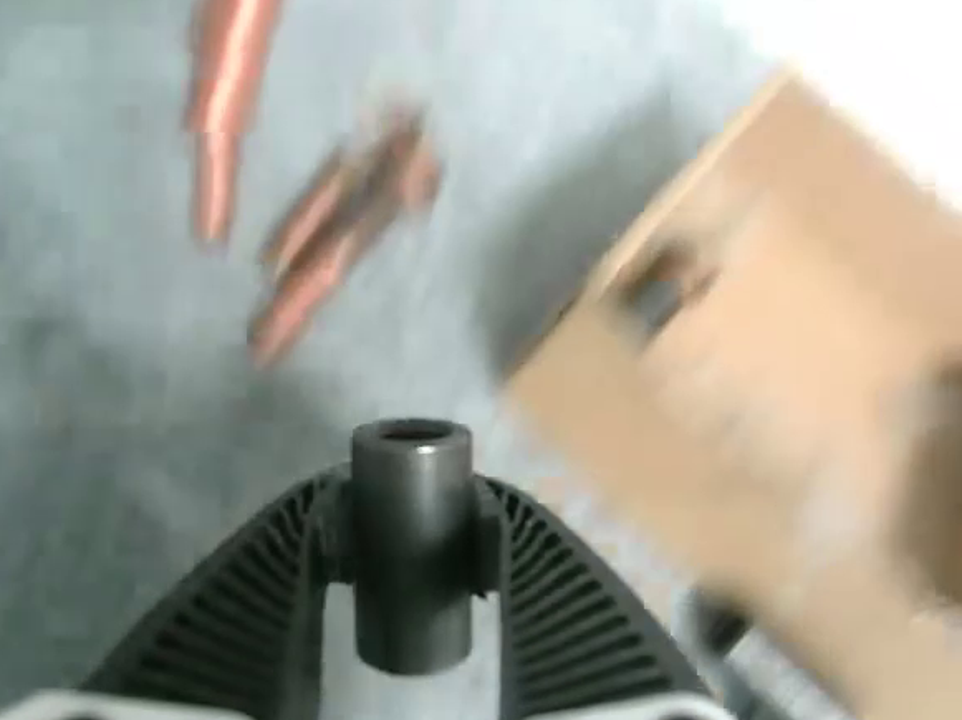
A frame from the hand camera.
Side to side, the width of the black cylindrical sleeve is about 0.7in.
Physically, the black cylindrical sleeve is about 1.5in in length.
From the lens, the black cylindrical sleeve is about 4.4in away.
